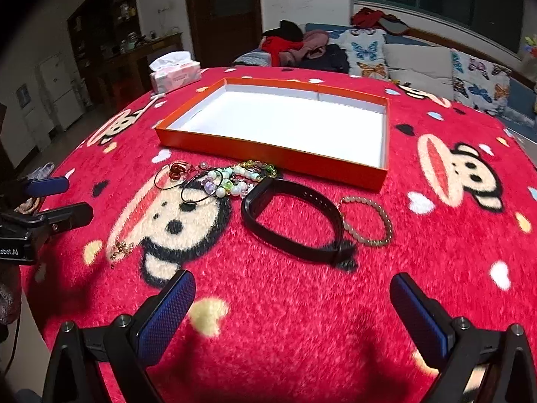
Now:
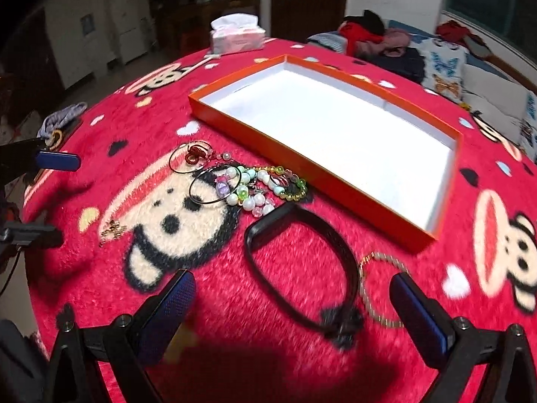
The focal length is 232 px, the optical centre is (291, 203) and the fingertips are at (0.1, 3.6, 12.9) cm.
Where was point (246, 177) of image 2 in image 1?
[226, 174]
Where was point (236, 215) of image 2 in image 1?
[227, 203]
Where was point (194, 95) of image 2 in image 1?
[160, 126]
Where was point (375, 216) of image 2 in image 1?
[336, 172]
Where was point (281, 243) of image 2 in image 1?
[270, 211]
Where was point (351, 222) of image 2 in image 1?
[318, 184]
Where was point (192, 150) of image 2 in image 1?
[173, 168]
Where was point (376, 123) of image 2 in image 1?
[315, 111]
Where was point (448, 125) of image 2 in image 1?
[375, 96]
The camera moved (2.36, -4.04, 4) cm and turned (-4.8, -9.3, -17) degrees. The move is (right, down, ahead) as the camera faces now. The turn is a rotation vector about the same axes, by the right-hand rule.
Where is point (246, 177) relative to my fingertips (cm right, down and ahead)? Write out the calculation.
Match in image 1: (226, 174)
Lens distortion: small
Without the rotation = (226, 174) rotated by (4.8, 9.3, 17) degrees = (278, 143)
Parallax in y = 143 - 177 = -34 px
Pixels from centre = 143 - 203 = -60 px
Depth = (focal length * move down - pixels from centre * move ahead) / parallax = (232 * (-4.04) - (-60) * 4) / (-34) = (-937.28 - (-240)) / (-34) = -697.28 / (-34) = 20.5 cm
Right of the camera ≈ -4.1 cm
Down from the camera ≈ -2.4 cm
From the fingertips = (right, down, depth) - fingertips = (-4.1, -2.4, 20.5) - (0.1, 3.6, 12.9) = (-4.2, -6.0, 7.6) cm
If I closed now, would that point be between the fingertips? no
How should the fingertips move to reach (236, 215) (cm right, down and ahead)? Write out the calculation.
Match in image 1: (227, 203)
Lens distortion: small
Without the rotation = (227, 203) rotated by (4.8, 9.3, 17) degrees = (271, 171)
Parallax in y = 171 - 215 = -44 px
Pixels from centre = 171 - 203 = -32 px
Depth = (focal length * move down - pixels from centre * move ahead) / parallax = (232 * (-4.04) - (-32) * 4) / (-44) = (-937.28 - (-128)) / (-44) = -809.28 / (-44) = 18.4 cm
Right of the camera = (x - centre x) * depth / focal length = (236 - 291) * 18.4 / 232 = -4.4 cm
Down from the camera = (y - centre y) * depth / focal length = (215 - 203) * 18.4 / 232 = 1.0 cm
From the fingertips = (right, down, depth) - fingertips = (-4.4, 1.0, 18.4) - (0.1, 3.6, 12.9) = (-4.5, -2.6, 5.5) cm
If I closed now, would that point be between the fingertips? no
